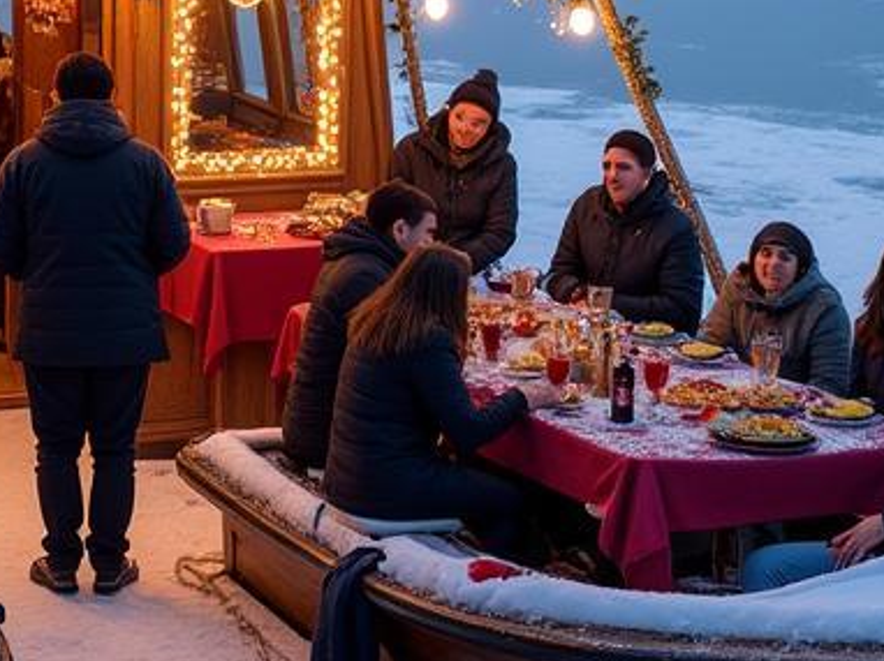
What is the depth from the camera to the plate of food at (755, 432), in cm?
751.6
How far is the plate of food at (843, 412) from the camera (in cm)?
784.6
